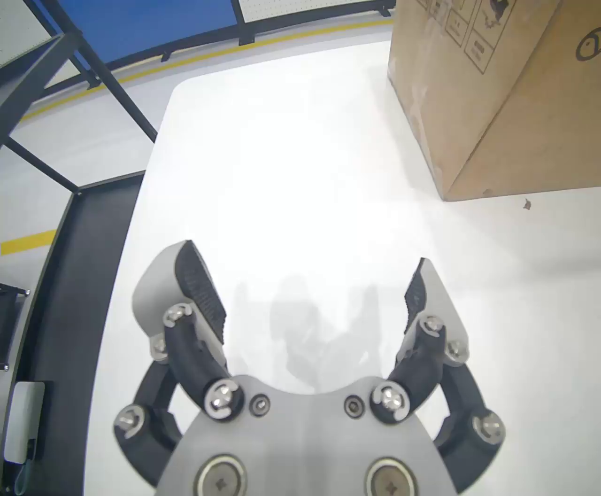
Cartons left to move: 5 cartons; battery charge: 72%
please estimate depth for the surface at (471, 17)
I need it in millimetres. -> 134
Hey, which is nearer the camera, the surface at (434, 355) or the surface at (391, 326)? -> surface at (434, 355)
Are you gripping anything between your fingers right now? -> No, the gripper is empty
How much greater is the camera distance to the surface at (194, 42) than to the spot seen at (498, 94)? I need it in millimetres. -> 1630
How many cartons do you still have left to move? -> 5 cartons
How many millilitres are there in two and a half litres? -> 2,500 millilitres
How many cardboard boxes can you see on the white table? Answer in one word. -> One
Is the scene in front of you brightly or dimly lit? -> Brightly lit
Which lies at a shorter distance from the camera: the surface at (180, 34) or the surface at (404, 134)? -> surface at (404, 134)
